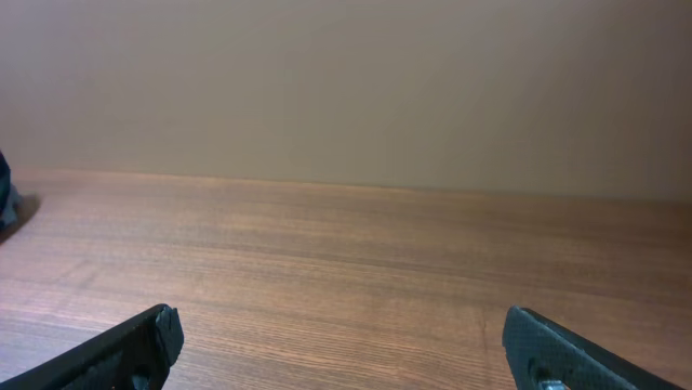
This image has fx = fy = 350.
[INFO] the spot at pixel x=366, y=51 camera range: 0.533 meters
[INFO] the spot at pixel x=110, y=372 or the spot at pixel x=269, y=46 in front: the spot at pixel x=110, y=372
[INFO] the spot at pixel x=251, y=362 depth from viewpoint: 0.305 meters
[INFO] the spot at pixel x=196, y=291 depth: 0.388 meters
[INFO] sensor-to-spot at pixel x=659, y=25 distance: 0.454 meters
